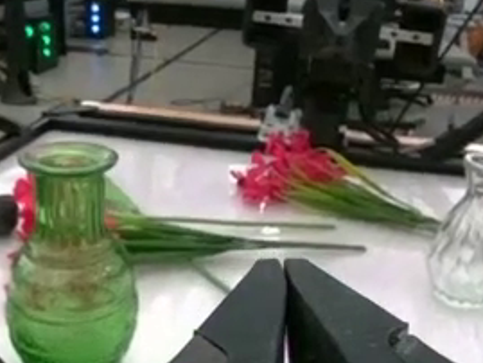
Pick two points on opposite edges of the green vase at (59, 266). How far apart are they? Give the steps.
Actual span ≈ 6.2 cm
Edge pixels: (13, 266), (130, 266)
Apparent span = 130 - 13 = 117 px
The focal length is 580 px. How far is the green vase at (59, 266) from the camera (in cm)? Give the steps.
Distance = focal length * actual span / apparent span = 580 * 6.2 / 117 = 30.7 cm
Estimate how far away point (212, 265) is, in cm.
48.1
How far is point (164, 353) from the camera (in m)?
0.373
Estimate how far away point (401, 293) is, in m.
0.459
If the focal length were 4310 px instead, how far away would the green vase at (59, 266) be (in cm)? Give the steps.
Distance = focal length * actual span / apparent span = 4310 * 6.2 / 117 = 228.4 cm
